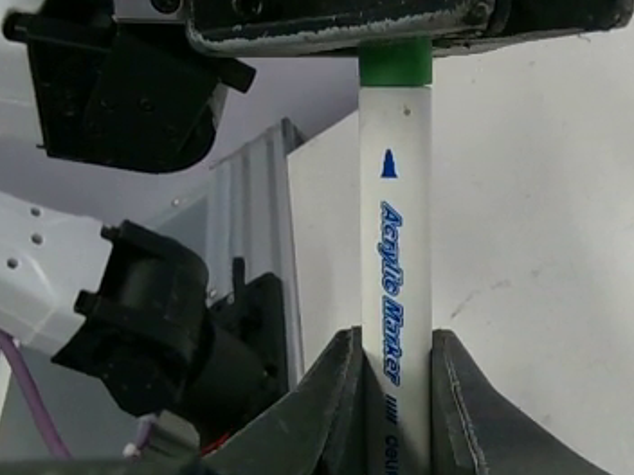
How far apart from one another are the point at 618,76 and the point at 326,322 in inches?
10.29

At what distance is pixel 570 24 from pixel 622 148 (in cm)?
37.6

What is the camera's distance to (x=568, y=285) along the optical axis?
15.33 inches

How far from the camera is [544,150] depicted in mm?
460

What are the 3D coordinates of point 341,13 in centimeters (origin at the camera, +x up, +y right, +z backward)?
(3.1, 0.3, -9.8)

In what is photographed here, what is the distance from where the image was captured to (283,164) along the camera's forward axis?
2.140 ft

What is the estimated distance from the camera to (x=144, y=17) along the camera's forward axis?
0.146 m

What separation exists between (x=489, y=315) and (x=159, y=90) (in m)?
0.246

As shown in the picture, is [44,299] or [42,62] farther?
[44,299]

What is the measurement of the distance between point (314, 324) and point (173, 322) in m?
0.131

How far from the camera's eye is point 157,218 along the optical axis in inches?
28.95

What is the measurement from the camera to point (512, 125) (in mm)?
494

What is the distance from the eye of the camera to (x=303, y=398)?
4.10 inches

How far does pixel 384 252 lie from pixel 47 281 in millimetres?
294

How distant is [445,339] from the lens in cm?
13.3

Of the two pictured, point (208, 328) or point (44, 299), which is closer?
point (44, 299)

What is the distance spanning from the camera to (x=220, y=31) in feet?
0.399

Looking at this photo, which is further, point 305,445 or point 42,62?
point 42,62

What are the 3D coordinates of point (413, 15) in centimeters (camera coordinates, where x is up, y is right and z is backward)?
(2.6, 1.1, -8.3)

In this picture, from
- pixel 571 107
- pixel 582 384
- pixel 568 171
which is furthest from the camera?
pixel 571 107

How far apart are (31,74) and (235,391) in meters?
0.255

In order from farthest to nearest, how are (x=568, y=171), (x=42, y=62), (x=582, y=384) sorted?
(x=568, y=171)
(x=582, y=384)
(x=42, y=62)

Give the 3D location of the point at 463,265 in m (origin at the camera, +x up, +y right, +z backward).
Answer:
(-0.018, 0.094, -0.448)
